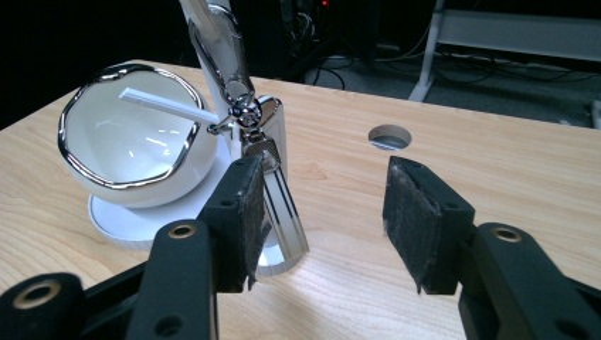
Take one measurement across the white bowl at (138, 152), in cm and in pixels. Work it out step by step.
True size: about 12.9 cm
Opposite edges: (86, 85), (190, 189)
Size in pixels = sqrt((190 - 86)^2 + (189 - 85)^2) = 147 px
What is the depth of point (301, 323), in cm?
22.4
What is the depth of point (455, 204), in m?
0.073
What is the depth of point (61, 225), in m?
0.317
